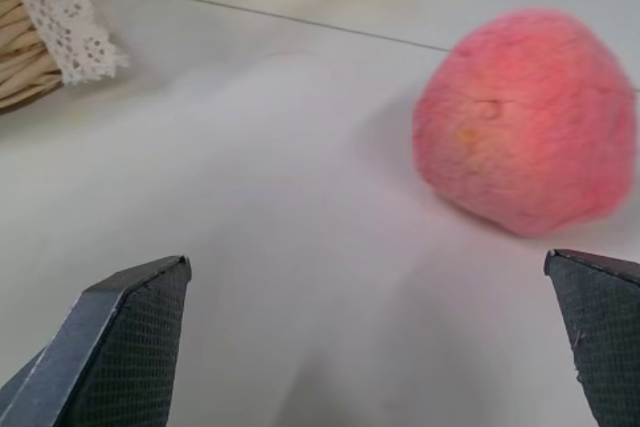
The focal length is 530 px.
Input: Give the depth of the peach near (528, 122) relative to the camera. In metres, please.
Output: About 0.138 metres.
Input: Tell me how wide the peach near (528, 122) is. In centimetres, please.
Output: About 6.3 centimetres.
